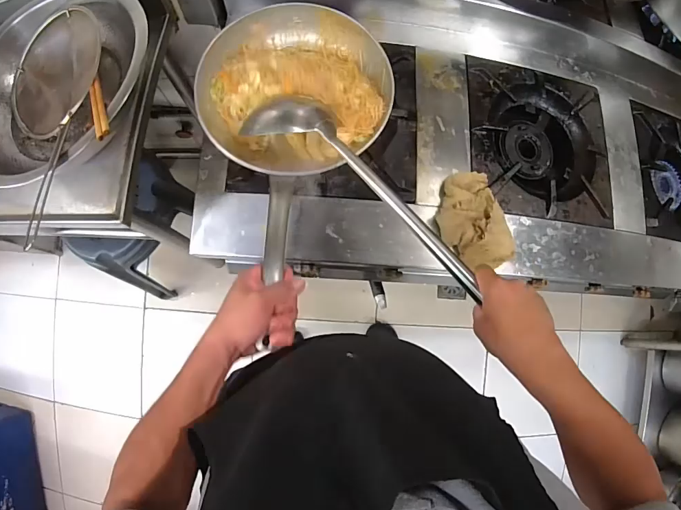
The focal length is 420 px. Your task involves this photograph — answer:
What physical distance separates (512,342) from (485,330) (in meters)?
0.041

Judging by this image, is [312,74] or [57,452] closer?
[312,74]

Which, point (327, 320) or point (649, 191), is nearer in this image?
point (649, 191)

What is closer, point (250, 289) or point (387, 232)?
point (250, 289)

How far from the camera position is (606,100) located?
717 mm

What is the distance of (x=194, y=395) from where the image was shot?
0.414m

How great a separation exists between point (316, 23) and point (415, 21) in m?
0.209

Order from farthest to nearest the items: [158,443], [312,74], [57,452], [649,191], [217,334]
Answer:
1. [57,452]
2. [649,191]
3. [312,74]
4. [217,334]
5. [158,443]

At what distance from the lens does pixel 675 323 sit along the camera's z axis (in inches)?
55.36

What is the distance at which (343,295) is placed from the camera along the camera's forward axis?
1.399 metres

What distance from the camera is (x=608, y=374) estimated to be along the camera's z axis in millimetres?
1386

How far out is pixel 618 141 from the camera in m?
0.710

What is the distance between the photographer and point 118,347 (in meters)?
1.343

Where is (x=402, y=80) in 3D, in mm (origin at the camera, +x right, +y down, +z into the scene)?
(109, -308, 694)

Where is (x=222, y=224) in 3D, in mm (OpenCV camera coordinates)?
(-186, -50, 650)

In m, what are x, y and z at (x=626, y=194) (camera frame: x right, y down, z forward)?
(0.563, -0.127, 0.689)

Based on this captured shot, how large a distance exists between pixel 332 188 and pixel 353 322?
32.59 inches

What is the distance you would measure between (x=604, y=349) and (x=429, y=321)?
2.491ft

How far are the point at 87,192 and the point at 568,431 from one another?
718 millimetres

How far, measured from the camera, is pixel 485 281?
45.0cm

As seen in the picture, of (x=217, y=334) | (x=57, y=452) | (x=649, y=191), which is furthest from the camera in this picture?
(x=57, y=452)

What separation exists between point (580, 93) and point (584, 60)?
0.310 ft

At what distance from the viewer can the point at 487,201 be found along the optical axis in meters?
0.648
